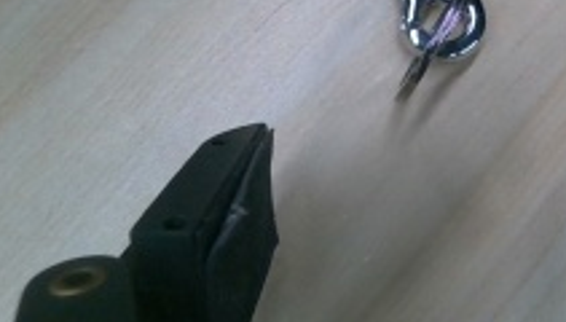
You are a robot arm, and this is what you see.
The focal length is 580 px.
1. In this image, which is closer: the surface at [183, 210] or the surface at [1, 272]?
the surface at [183, 210]
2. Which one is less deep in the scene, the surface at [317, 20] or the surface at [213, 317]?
the surface at [213, 317]
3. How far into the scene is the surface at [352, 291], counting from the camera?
approximately 125 mm
